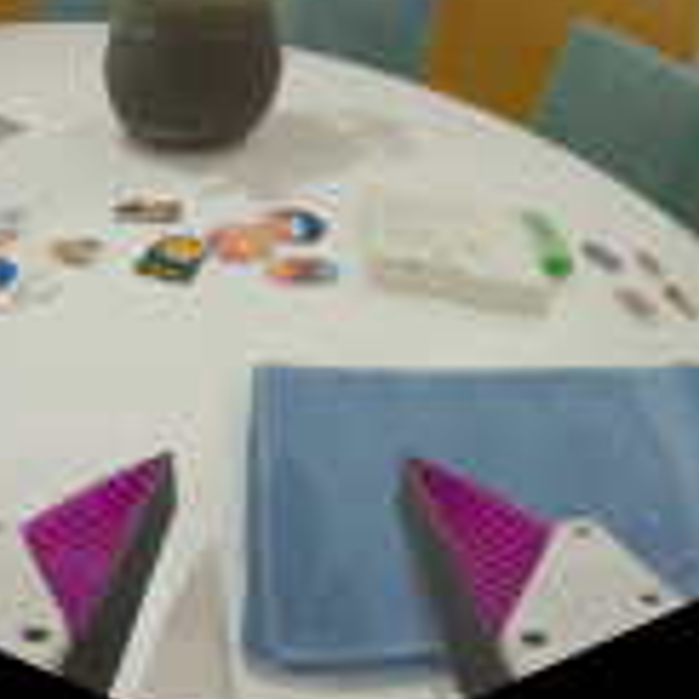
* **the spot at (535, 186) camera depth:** 0.597 m
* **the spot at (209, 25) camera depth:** 0.386 m
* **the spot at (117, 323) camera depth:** 0.307 m
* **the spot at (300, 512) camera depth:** 0.222 m
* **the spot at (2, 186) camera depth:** 0.397 m
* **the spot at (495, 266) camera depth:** 0.385 m
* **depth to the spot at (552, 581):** 0.090 m
